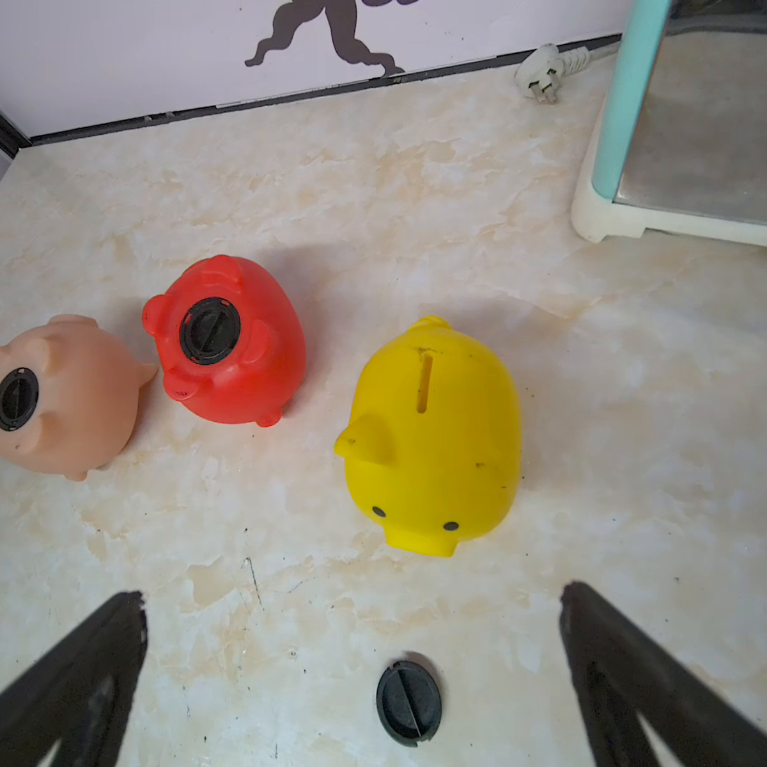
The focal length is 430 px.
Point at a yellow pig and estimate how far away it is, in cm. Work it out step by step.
Pixel: (429, 431)
Edge pixels: (354, 502), (512, 381)
Size in pixels = sqrt((512 - 354)^2 + (502 - 381)^2) = 199 px
True size: about 10.3 cm
Distance from the camera = focal length * true size / size in pixels = 430 * 10.3 / 199 = 22.3 cm
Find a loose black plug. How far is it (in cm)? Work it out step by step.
Pixel: (406, 700)
Edge pixels: (377, 712), (440, 692)
Size in pixels = sqrt((440 - 377)^2 + (712 - 692)^2) = 66 px
True size: about 3.9 cm
Distance from the camera = focal length * true size / size in pixels = 430 * 3.9 / 66 = 25.4 cm
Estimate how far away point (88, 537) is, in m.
0.36
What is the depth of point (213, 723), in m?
0.28
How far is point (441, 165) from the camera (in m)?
0.41
